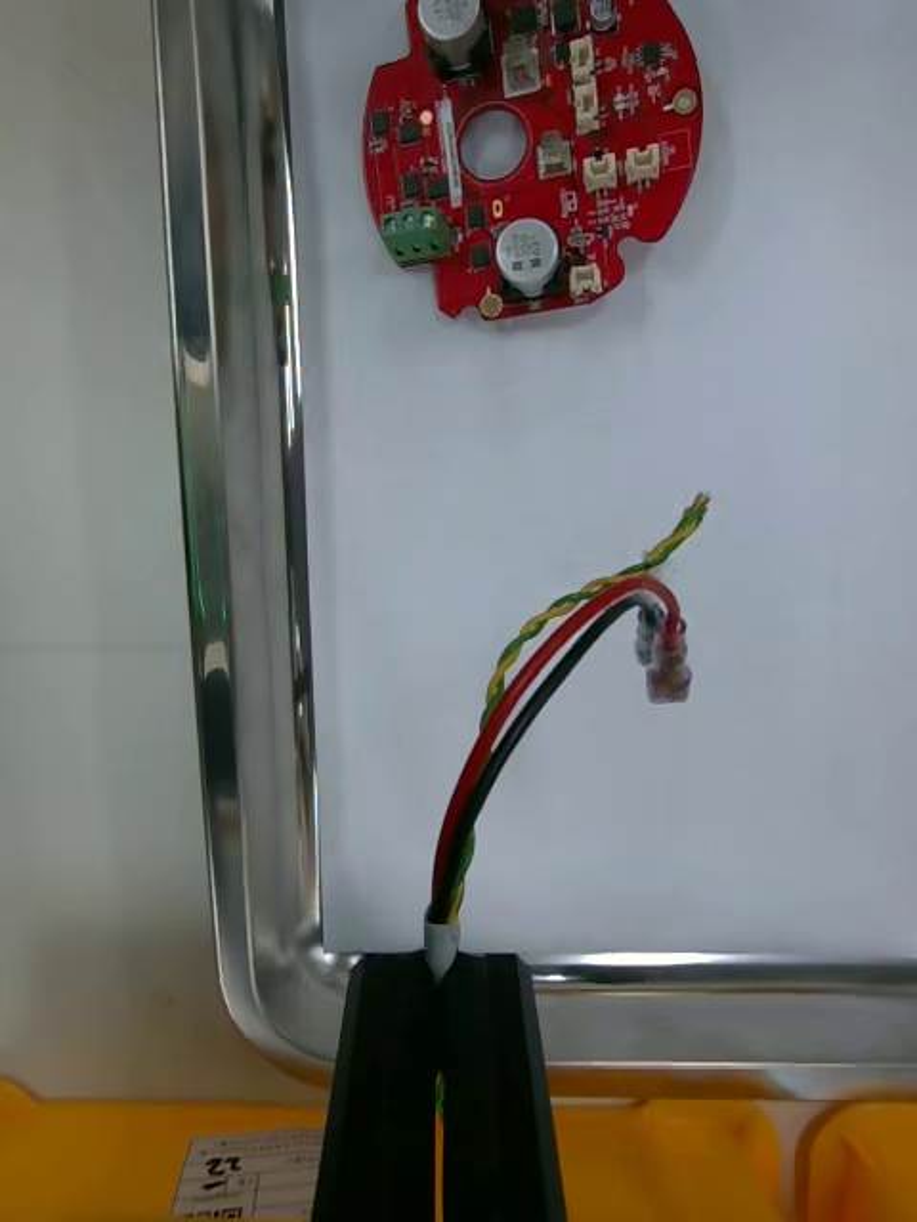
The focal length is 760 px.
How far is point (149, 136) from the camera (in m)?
0.215
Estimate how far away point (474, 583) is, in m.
0.226
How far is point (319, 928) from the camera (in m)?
0.245
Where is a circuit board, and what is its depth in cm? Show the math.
Pixel: (535, 144)
Endpoints: (363, 160), (696, 160)
Apparent size = 696 - 363 = 333 px
True size ≈ 9.0 cm
Distance = focal length · true size / apparent size = 760 · 9.0 / 333 = 20.5 cm
